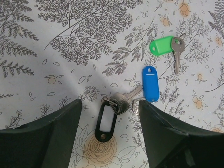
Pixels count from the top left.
How far is the fingertip position from the blue-tagged key at (x=150, y=83)?
Answer:
About 62 millimetres.
Does the direction the gripper faces take it within 40 millimetres of the green-tagged key at (x=162, y=45)?
Answer:
Nope.
How much left-right adjustment before the fingers are lined up with the black-tagged key at (x=106, y=118)?
Answer:
4 millimetres left.
camera to the green-tagged key at (x=162, y=45) distance pls
Answer:
About 190 millimetres.
